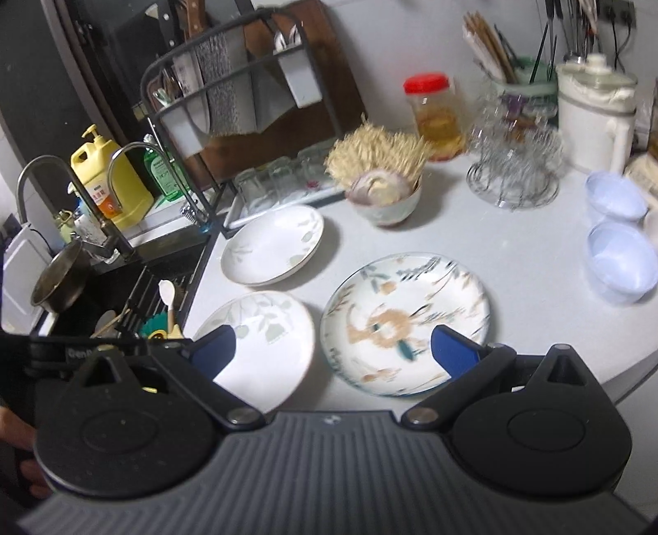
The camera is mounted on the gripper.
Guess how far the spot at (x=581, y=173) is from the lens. 42.0 cm
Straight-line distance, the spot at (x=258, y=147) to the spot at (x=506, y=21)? 62.5 cm
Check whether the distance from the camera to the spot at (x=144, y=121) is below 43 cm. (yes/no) no
